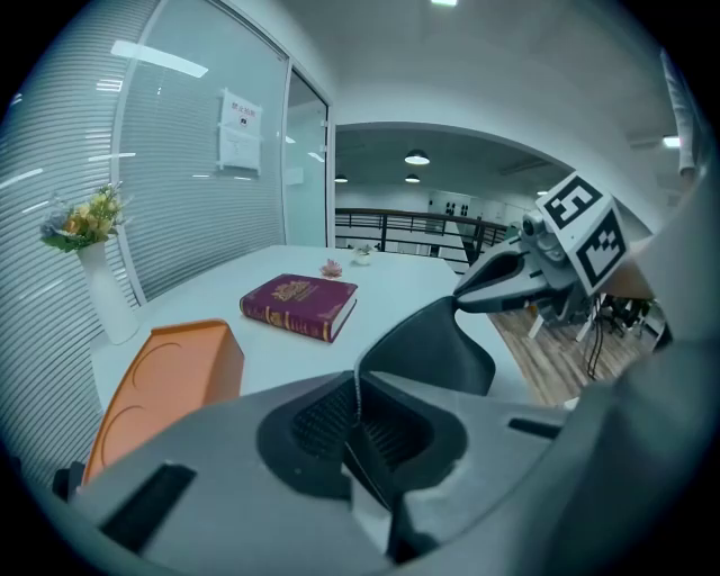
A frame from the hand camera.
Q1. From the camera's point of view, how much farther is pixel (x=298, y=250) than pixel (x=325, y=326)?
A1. Just about 61.1 centimetres.

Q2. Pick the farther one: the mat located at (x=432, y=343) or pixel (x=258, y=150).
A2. The farther one is pixel (x=258, y=150).

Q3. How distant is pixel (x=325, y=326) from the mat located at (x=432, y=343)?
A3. Approximately 17.0 centimetres.

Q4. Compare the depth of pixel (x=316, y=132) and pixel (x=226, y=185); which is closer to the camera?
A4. Pixel (x=226, y=185), by the look of it.

